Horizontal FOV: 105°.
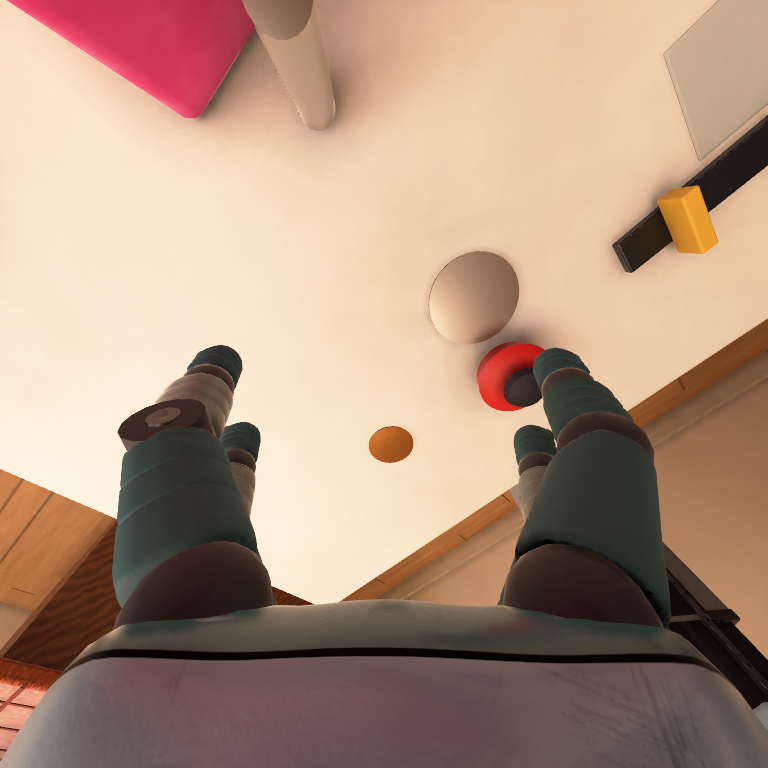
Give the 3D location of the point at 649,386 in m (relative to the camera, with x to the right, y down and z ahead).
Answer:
(0.322, 0.003, 0.358)

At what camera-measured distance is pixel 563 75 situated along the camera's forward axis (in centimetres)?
22.2

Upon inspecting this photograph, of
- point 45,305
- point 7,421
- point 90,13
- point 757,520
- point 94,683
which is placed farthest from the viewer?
point 757,520

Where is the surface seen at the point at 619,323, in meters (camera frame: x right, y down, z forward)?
(0.253, -0.065, 0.317)

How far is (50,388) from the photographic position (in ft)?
0.995

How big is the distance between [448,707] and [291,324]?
297mm

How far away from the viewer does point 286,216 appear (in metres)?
0.250

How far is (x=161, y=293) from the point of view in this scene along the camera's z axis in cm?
27.0

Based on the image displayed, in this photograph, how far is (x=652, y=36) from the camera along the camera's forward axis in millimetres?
216

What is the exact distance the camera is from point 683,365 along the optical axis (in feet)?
1.140

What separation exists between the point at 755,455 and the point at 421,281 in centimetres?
173.9

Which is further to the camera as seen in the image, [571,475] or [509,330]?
[509,330]

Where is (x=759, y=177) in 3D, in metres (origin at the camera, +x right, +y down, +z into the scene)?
(0.335, -0.184, 0.263)

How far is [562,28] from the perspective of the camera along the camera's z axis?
0.210m

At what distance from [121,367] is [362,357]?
9.60 inches

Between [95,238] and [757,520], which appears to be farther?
[757,520]

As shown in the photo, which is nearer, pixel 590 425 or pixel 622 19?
pixel 590 425

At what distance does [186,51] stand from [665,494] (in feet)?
6.176

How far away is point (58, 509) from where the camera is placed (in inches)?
57.45

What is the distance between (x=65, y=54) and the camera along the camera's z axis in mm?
198

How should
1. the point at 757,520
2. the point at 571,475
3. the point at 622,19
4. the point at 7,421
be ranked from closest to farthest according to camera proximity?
the point at 571,475 → the point at 622,19 → the point at 7,421 → the point at 757,520

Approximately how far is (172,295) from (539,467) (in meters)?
0.320

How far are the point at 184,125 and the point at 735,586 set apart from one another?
5.906 ft
